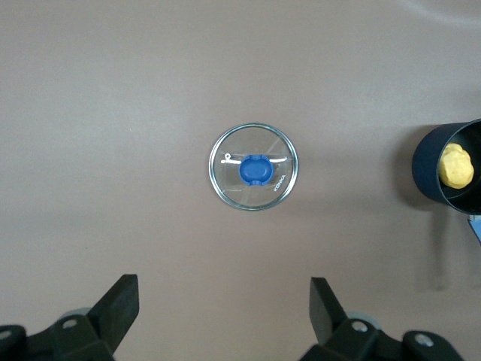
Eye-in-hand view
Would the lid make it through a 10cm-wide passage?
no
Work out how far the pot is from the camera's viewpoint. (in centimetres)
53.0cm
Please tell me the depth of the potato as seen from the camera. (in centimetres)
53.7cm
